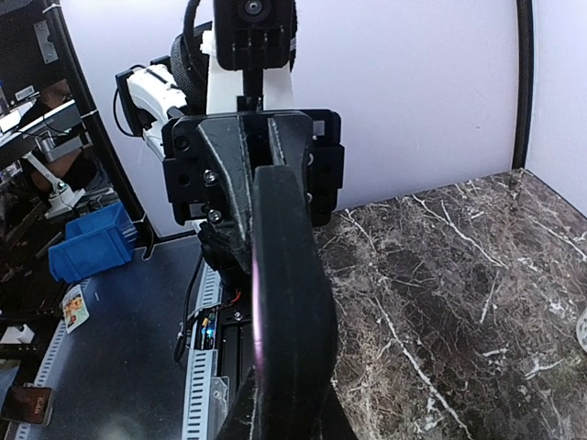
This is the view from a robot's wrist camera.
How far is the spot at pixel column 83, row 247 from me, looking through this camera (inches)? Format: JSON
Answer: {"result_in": 25.5}
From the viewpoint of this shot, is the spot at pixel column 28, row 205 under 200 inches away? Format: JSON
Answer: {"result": true}
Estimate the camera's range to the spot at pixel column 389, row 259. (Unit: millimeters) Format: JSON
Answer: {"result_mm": 540}
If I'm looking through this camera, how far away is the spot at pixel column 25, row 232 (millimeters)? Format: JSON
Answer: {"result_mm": 2855}
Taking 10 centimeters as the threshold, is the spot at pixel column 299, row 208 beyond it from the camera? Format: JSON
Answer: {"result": false}
